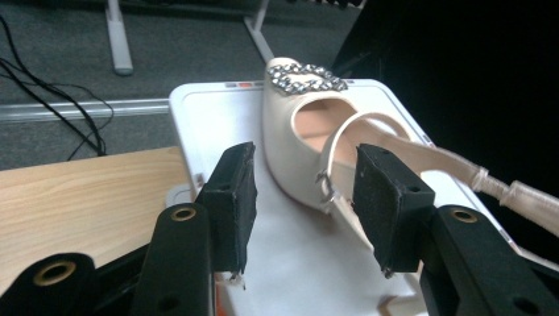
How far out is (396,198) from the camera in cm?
7.4

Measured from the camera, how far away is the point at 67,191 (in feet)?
1.03

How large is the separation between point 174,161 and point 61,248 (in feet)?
0.50

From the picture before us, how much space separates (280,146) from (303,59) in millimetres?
1722

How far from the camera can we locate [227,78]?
145.5cm

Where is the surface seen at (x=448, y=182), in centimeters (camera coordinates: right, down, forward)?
(16.1, 2.3, 27.0)

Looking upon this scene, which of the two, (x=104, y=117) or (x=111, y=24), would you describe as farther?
(x=111, y=24)

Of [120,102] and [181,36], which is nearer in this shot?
[120,102]

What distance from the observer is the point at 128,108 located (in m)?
1.15

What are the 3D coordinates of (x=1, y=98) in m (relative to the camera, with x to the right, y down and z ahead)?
(-0.991, -0.215, 1.016)

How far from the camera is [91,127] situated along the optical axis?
1063 millimetres

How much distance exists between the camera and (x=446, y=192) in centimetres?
26.3

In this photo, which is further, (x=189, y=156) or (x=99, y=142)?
(x=99, y=142)

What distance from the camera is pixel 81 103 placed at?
1.10 meters

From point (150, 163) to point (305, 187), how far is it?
0.26 metres

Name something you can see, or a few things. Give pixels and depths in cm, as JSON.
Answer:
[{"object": "jewelled buckle", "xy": [281, 79], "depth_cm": 21.1}, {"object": "grey raised platform", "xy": [218, 112], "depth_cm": 22.7}]

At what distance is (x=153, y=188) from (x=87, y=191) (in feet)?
0.23

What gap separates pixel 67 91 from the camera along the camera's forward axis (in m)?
1.11
